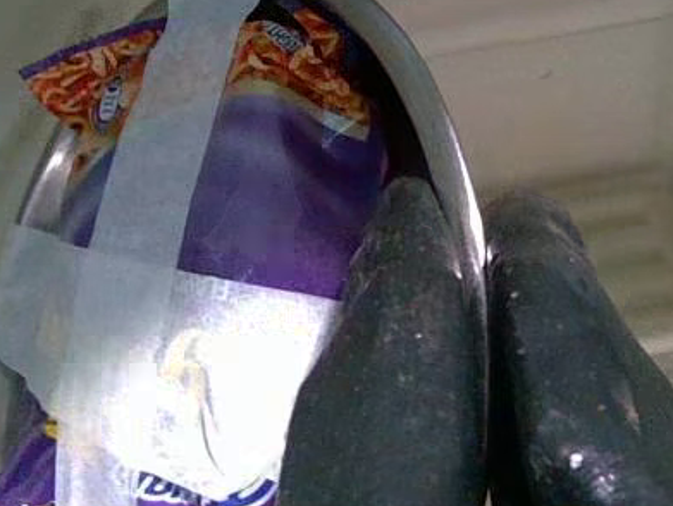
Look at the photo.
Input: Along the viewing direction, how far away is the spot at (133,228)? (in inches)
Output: Around 4.7 inches.
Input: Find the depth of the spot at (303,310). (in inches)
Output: About 4.0 inches.
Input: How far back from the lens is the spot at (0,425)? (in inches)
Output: Maybe 7.1 inches.
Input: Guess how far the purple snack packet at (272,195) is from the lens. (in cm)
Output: Depth: 11.0 centimeters.
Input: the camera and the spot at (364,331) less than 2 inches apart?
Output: No
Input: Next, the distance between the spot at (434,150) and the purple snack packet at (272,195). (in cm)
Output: ~2.7 centimeters
